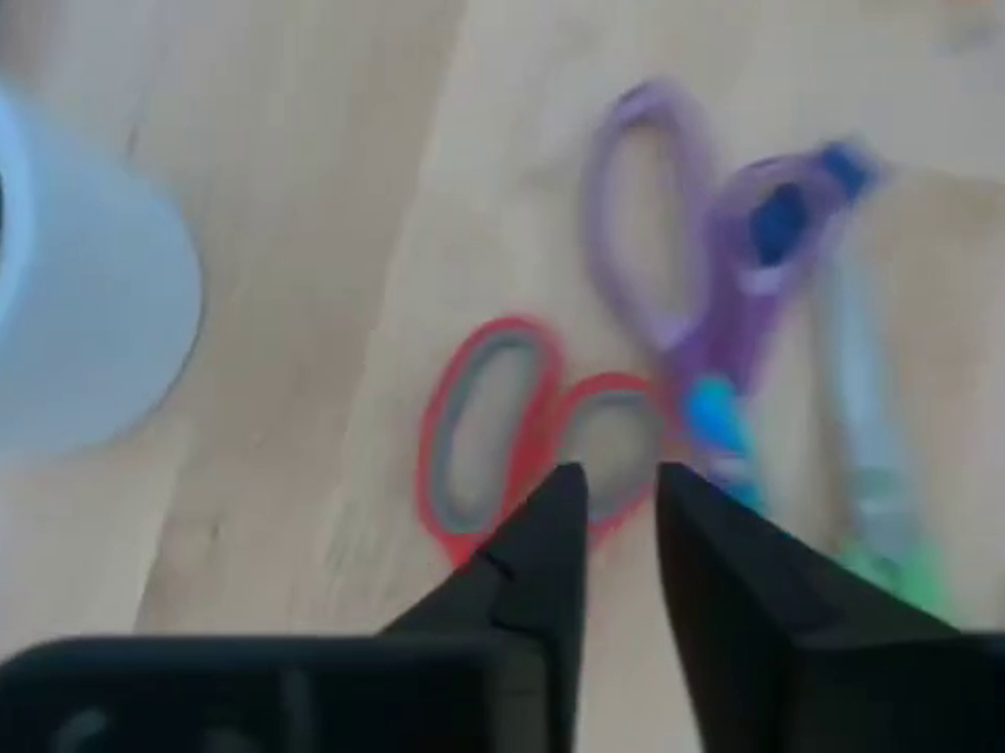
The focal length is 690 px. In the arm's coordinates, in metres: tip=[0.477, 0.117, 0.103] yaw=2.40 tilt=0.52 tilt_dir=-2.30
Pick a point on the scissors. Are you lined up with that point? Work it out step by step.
Scissors: at (576, 424)
Going straight down, the gripper lands at: (596, 498)
Gap right in the picture ≈ -0.005 m
Gap up in the picture ≈ 0.022 m
Picture right, in the arm's axes = (cos(yaw), sin(yaw)) = (cos(2.40), sin(2.40)) = (-0.737, 0.675)
Picture up, in the arm's axes = (-sin(yaw), cos(yaw)) = (-0.675, -0.737)
Move = gap right · picture right + gap up · picture up = -0.005 · (-0.737, 0.675) + 0.022 · (-0.675, -0.737) = (-0.011, -0.020) m
Target = tip + move = (0.477, 0.117) + (-0.011, -0.020) = (0.466, 0.097) m
Length of the move = √((-0.011)² + (-0.020)²) = 0.023 m
Lined up (within 0.02 m)? 0.023 ≥ 0.02, so no
